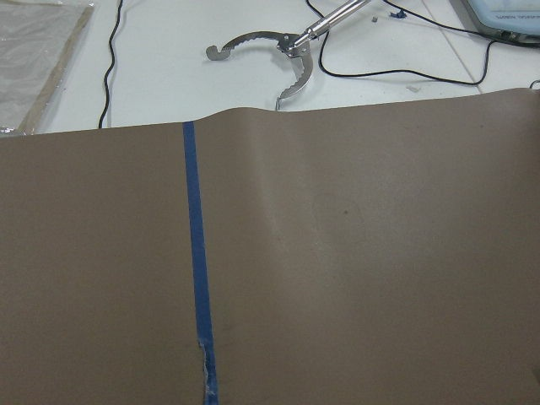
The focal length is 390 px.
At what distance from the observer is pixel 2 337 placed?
0.258 meters

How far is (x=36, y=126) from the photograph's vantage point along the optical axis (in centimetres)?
47.6

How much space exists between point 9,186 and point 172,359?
0.199m

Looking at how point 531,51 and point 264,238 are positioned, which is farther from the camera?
point 531,51

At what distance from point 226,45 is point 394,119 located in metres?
0.297

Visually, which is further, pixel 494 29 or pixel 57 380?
pixel 494 29

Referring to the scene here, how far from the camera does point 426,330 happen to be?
27.3 centimetres

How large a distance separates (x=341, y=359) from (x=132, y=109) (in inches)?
16.05

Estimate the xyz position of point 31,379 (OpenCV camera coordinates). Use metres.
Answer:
(-0.150, 0.110, 0.245)

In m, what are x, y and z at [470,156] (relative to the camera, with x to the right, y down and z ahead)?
(0.182, -0.044, 0.358)

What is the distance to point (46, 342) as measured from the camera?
25.7cm

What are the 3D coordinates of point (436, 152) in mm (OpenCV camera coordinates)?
(152, -48, 359)

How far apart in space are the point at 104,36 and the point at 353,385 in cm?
58.0

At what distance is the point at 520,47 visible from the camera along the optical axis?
2.025 ft

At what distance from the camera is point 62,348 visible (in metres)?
0.256

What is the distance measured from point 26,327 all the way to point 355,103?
0.452 m

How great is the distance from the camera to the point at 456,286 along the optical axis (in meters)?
0.291

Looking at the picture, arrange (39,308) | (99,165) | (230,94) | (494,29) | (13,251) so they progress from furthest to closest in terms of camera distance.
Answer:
(494,29) → (230,94) → (99,165) → (13,251) → (39,308)

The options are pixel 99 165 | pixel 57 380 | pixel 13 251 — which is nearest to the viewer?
pixel 57 380

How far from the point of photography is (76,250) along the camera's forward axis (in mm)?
293

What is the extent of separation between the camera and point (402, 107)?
0.387 meters

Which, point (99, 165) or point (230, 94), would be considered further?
point (230, 94)

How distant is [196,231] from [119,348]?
0.097 meters
